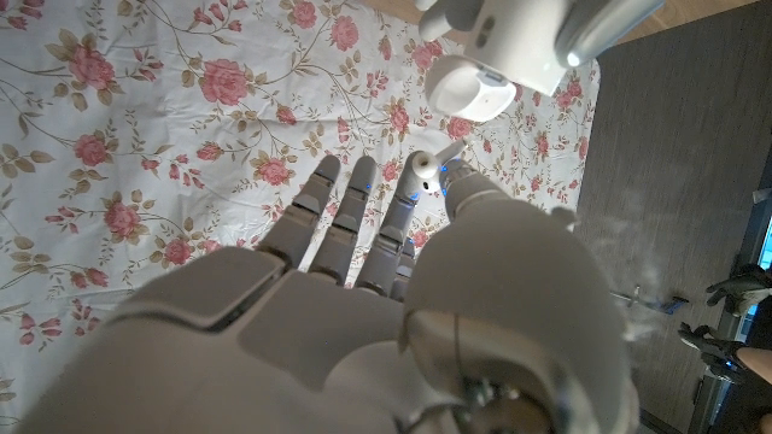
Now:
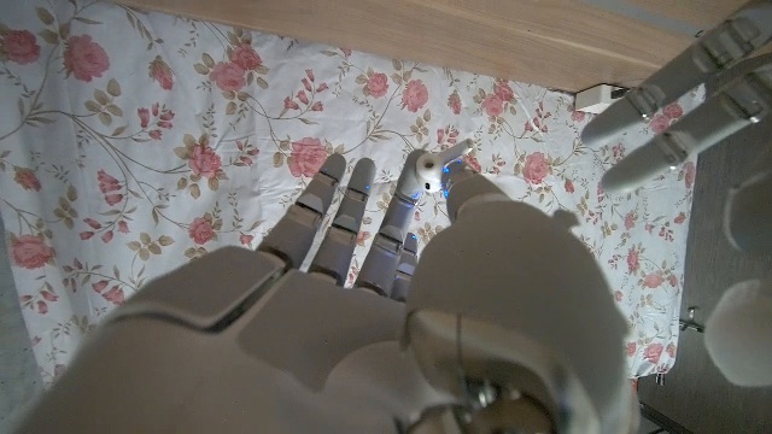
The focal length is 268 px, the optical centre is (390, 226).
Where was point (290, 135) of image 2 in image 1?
[201, 53]
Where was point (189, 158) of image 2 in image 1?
[70, 60]
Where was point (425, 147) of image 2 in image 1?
[354, 90]
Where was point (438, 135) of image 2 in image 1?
[368, 79]
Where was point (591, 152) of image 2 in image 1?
[508, 118]
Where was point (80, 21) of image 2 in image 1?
out of view
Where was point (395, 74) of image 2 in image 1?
[323, 5]
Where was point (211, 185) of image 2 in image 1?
[102, 97]
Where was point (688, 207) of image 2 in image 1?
[580, 175]
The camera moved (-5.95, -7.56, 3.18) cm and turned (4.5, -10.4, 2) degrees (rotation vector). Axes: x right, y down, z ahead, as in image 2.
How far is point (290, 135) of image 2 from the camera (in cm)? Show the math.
Same point in image 1: (201, 53)
Lens distortion: small, but non-square pixels can throw off triangulation
Depth ≈ 55.5 cm
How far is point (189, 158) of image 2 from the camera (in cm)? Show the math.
Same point in image 1: (70, 60)
Lens distortion: small, but non-square pixels can throw off triangulation
Depth ≈ 51.9 cm
